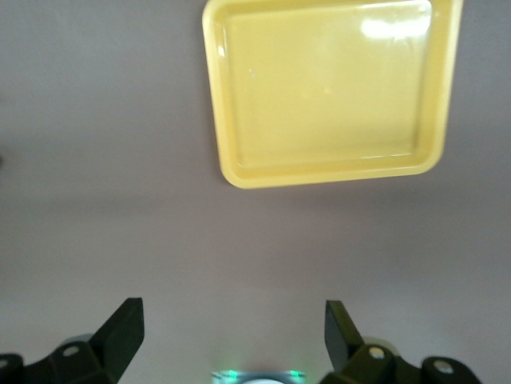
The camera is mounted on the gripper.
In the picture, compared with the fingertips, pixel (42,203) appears higher.
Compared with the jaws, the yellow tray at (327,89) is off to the right.
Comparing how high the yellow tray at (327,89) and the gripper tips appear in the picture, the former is higher.
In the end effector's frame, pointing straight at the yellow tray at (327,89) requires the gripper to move up.
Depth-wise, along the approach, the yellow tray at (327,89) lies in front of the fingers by 31 cm.
